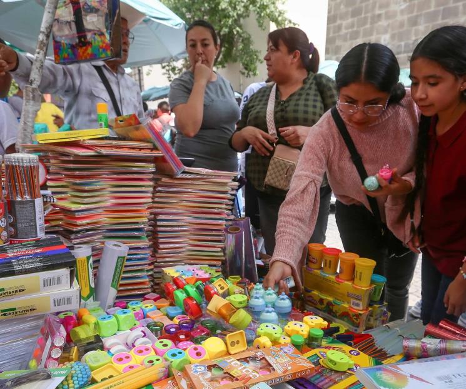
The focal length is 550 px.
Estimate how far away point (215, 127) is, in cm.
248.8
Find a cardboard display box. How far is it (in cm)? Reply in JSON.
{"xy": [337, 288], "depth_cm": 161.4}
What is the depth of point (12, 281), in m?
1.299
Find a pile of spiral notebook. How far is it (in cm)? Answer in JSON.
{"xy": [104, 201], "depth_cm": 171.2}
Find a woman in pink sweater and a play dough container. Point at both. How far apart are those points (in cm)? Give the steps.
Woman in pink sweater: at (376, 148), depth ≈ 179.4 cm
Play dough container: at (363, 271), depth ≈ 155.7 cm
Gap across the image ≈ 38.0 cm
Depth gap = 179.4 - 155.7 = 23.7 cm
Total distance = sqrt(gap across the image^2 + depth gap^2) = sqrt(38.0^2 + 23.7^2) = 44.8 cm
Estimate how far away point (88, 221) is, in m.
1.667
